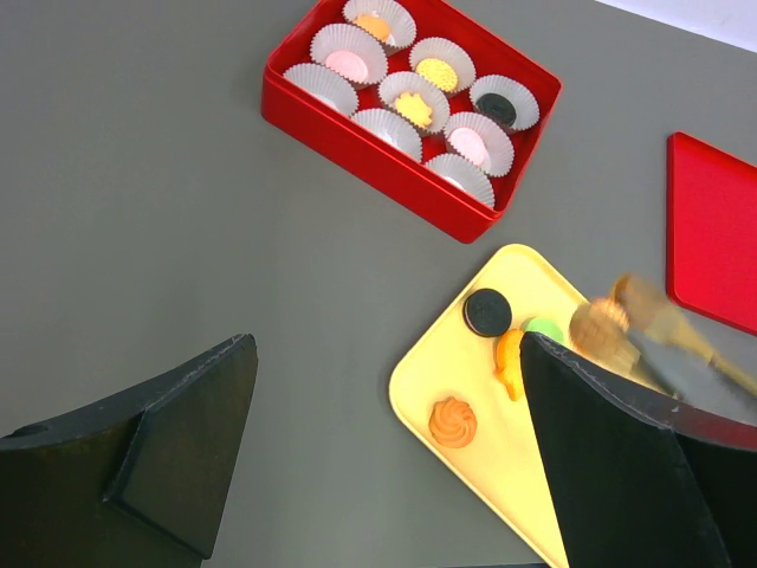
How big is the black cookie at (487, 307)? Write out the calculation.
Real size: about 4.5 cm
Endpoints: (487, 289), (487, 336)
Size in pixels = 336 - 289 = 47 px
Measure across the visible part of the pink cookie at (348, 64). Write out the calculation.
Real size: about 4.2 cm
Endpoints: (329, 55), (367, 74)
Size in pixels = sqrt((367 - 329)^2 + (74 - 55)^2) = 42 px
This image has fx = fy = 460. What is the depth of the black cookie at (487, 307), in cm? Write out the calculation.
Depth = focal length * real size / size in pixels = 460 * 4.5 / 47 = 44.0 cm
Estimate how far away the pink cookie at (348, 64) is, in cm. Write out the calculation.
Depth = focal length * real size / size in pixels = 460 * 4.2 / 42 = 46.0 cm
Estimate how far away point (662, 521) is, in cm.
6.9
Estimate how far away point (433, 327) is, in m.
0.41
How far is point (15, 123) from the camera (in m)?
0.37
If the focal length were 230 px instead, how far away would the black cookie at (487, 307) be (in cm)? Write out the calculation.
Depth = focal length * real size / size in pixels = 230 * 4.5 / 47 = 22.0 cm
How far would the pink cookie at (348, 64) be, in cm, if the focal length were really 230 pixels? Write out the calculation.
Depth = focal length * real size / size in pixels = 230 * 4.2 / 42 = 23.0 cm
